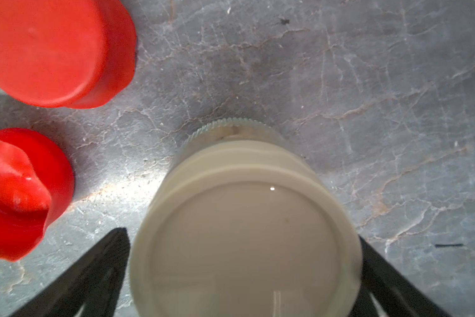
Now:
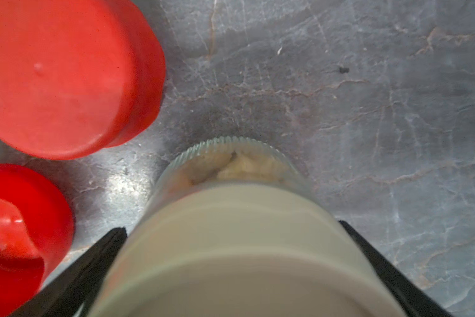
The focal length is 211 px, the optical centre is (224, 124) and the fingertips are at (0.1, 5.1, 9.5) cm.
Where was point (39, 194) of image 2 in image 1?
[42, 147]
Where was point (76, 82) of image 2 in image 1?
[60, 40]
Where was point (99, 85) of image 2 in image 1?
[78, 41]
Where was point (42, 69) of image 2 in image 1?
[34, 32]
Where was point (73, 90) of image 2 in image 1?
[58, 47]
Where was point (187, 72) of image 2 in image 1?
[154, 36]
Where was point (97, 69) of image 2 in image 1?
[75, 28]
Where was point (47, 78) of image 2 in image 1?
[38, 39]
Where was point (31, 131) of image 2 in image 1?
[30, 84]
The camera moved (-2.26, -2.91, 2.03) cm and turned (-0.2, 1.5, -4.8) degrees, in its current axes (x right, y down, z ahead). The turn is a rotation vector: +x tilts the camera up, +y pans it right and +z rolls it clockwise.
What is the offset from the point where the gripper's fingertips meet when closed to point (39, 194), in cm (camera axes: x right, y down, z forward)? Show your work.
In image 1: (42, 147)
Lens distortion: small
Corrected for the turn = (42, 147) rotated by (0.2, -1.5, 4.8) degrees = (31, 131)
Parallax in y = 131 − 194 = -63 px
Pixels from centre = 131 − 124 = 7 px
Depth = (focal length × move down − pixels from centre × move ahead) / parallax = (211 × (-2.91) − 7 × 2.03) / (-63) = (-614.01 − 14.21) / (-63) = -628.22 / (-63) = 10.0 cm
Right of the camera ≈ -8.8 cm
Down from the camera ≈ 3.1 cm
Offset = (right, down, depth) − fingertips = (-8.8, 3.1, 10.0) − (0.1, 5.1, 9.5) = (-8.9, -2.0, 0.5) cm
Between the fingers? no
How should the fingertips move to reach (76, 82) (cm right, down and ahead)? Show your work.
In image 1: (60, 40)
Lens distortion: small
Corrected for the turn = (60, 40) rotated by (0.2, -1.5, 4.8) degrees = (59, 23)
Parallax in y = 23 − 82 = -59 px
Pixels from centre = 23 − 124 = -101 px
Depth = (focal length × move down − pixels from centre × move ahead) / parallax = (211 × (-2.91) − (-101) × 2.03) / (-59) = (-614.01 − (-205.03)) / (-59) = -408.98 / (-59) = 6.9 cm
Right of the camera = (x − centre x) × depth / focal length = (76 − 224) × 6.9 / 211 = -4.8 cm
Down from the camera = (y − centre y) × depth / focal length = (82 − 124) × 6.9 / 211 = -1.4 cm
Offset = (right, down, depth) − fingertips = (-4.8, -1.4, 6.9) − (0.1, 5.1, 9.5) = (-4.9, -6.5, -2.6) cm
Between the fingers? no
